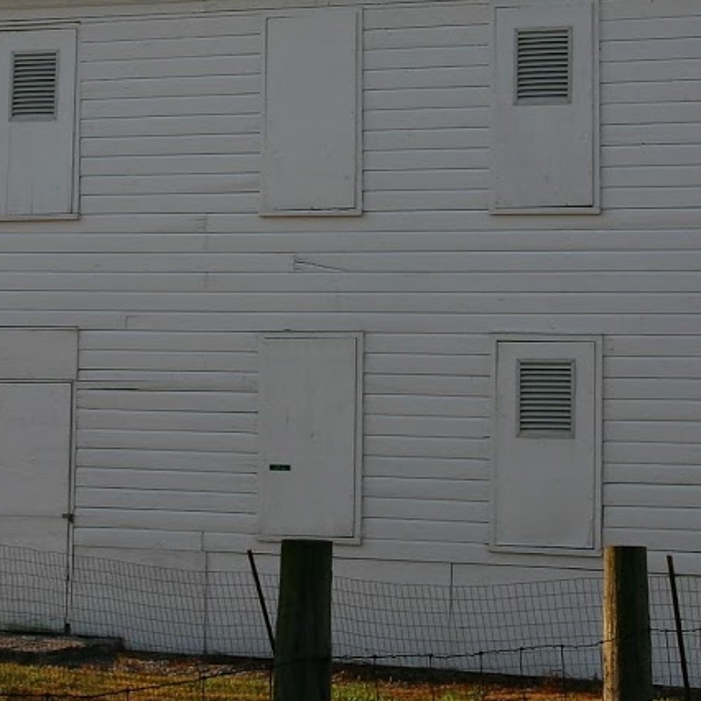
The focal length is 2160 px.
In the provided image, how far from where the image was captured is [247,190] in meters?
20.9

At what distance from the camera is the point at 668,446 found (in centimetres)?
1921

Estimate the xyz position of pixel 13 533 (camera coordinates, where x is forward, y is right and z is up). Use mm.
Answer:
(21588, -3327, -1809)

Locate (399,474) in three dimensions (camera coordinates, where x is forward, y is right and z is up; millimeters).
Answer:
(20177, 453, -1153)

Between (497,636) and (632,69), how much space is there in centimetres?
527

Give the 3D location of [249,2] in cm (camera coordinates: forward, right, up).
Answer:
(2091, -99, 339)

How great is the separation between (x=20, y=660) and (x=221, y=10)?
21.3 feet

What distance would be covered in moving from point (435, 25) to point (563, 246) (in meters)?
2.45

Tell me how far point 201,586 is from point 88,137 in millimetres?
4583

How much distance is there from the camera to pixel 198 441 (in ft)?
68.9

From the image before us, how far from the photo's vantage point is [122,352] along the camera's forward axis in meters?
21.4

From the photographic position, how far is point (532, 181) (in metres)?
19.8

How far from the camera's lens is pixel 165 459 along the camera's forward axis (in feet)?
69.3

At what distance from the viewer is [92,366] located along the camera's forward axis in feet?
70.4

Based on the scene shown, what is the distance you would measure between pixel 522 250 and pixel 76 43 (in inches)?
203

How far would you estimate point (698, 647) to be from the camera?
62.3 feet

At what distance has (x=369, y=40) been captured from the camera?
20.4 metres

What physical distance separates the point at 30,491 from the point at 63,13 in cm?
478
